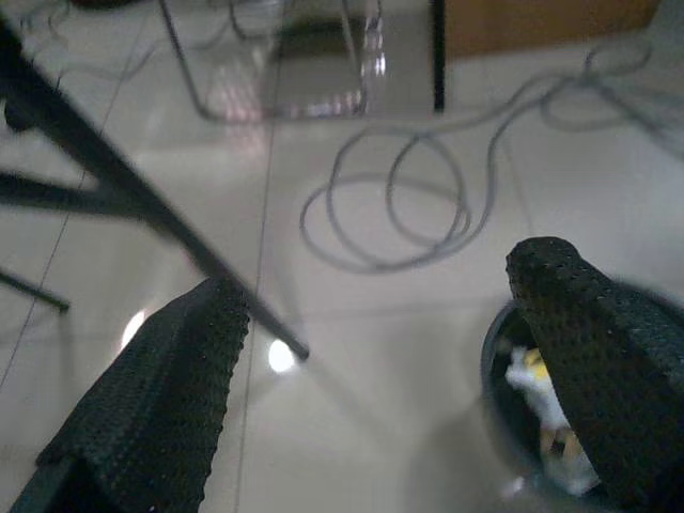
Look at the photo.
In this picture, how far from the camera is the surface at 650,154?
That's 87.4cm.

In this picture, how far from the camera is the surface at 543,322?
That's 8.4cm.

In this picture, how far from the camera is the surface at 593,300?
That's 7.1cm.

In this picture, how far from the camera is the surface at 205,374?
That's 7.9cm.

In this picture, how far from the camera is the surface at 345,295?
That's 85.6cm.

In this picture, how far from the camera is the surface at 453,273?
That's 83.6cm.

